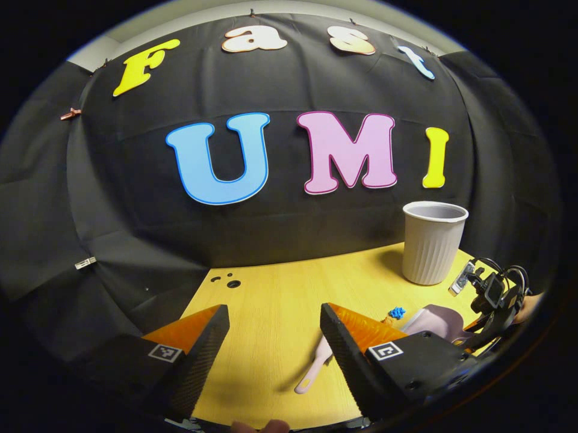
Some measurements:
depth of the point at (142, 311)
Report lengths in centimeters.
Maybe 50.9 cm.
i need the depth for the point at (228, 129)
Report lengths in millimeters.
Around 486 mm.
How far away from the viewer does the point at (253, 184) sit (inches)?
It's about 21.7 in away.
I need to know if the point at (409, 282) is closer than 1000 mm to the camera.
yes
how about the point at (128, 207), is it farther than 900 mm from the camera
no
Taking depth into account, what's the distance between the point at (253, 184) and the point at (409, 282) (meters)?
0.610 m
